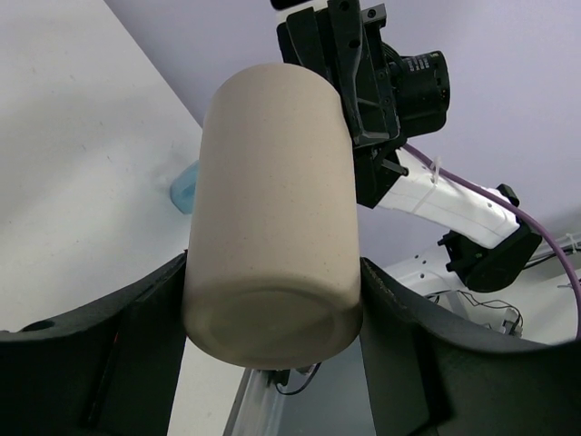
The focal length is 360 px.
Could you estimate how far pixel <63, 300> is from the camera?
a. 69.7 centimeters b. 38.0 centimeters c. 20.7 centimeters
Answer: b
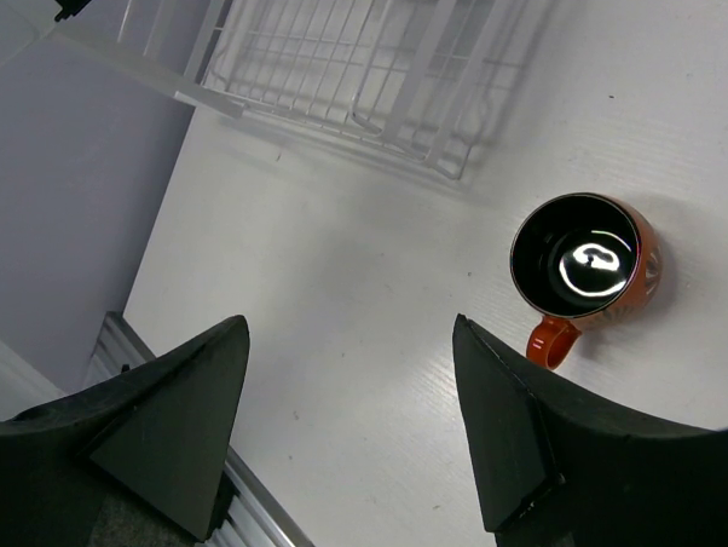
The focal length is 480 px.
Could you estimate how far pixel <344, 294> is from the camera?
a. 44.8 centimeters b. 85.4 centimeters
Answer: a
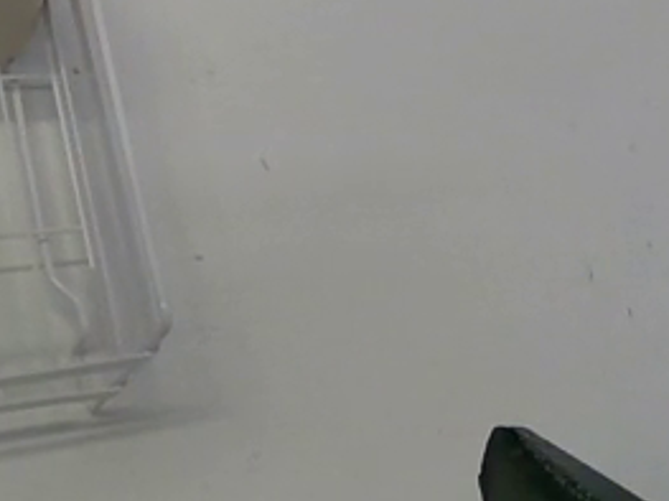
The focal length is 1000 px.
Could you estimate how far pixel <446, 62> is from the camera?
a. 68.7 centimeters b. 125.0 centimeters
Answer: a
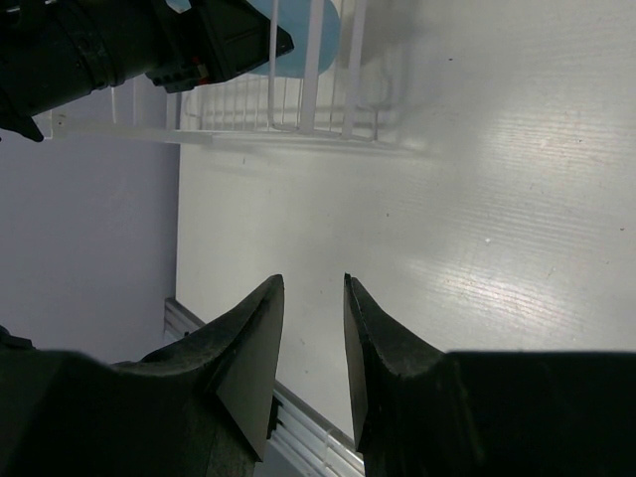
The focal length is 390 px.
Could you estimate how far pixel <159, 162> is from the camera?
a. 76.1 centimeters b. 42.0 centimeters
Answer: a
